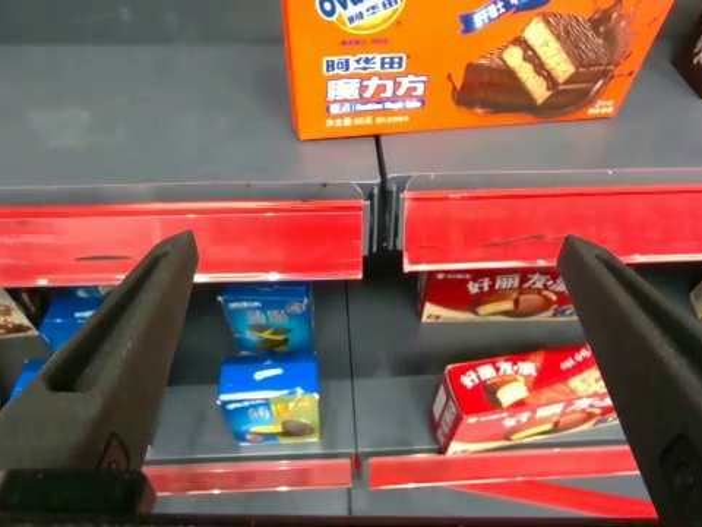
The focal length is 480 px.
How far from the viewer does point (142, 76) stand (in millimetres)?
286

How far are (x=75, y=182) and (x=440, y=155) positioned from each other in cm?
17.6

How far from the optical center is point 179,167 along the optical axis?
231 mm

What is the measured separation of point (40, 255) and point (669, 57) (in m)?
0.383

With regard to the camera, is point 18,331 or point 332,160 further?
point 18,331

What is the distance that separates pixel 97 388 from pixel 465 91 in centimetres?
21.6

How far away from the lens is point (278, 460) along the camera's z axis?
0.545m

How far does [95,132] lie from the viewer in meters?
0.250

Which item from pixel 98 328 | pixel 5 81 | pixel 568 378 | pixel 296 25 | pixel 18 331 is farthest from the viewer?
pixel 18 331

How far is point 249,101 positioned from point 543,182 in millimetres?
164

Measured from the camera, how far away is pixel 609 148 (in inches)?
9.55

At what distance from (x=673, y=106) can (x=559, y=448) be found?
41.1 cm

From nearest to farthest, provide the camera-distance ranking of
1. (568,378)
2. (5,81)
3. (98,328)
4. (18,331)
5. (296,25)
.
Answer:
1. (98,328)
2. (296,25)
3. (5,81)
4. (568,378)
5. (18,331)

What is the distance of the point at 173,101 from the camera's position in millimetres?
269

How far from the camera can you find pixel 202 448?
0.545 m

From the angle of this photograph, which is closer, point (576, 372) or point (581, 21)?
point (581, 21)

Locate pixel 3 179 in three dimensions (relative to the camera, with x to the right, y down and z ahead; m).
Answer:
(-0.165, -0.040, 0.224)

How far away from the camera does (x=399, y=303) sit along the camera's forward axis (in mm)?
664

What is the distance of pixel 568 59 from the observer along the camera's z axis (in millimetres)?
230

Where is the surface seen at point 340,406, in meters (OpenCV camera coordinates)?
(-0.013, 0.173, 0.580)

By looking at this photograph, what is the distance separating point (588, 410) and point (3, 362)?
0.697m

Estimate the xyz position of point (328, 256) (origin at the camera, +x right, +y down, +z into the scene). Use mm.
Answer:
(-11, -3, 239)
